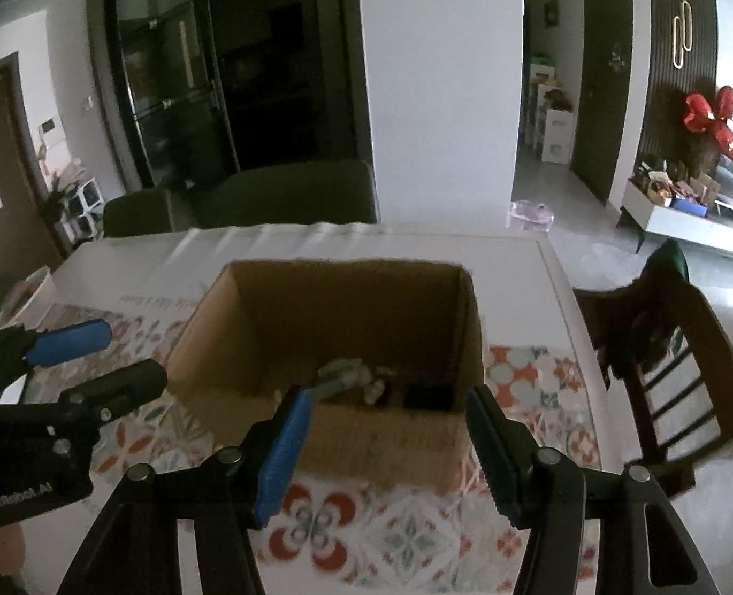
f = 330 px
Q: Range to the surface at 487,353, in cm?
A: 38.3 cm
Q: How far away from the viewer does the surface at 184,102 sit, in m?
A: 1.322 m
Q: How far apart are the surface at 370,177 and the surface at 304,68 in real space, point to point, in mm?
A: 1034 mm
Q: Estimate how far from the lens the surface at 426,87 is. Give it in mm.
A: 1060 mm
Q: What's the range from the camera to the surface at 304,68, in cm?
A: 122.9 cm
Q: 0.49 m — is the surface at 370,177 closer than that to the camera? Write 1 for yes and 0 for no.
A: 0
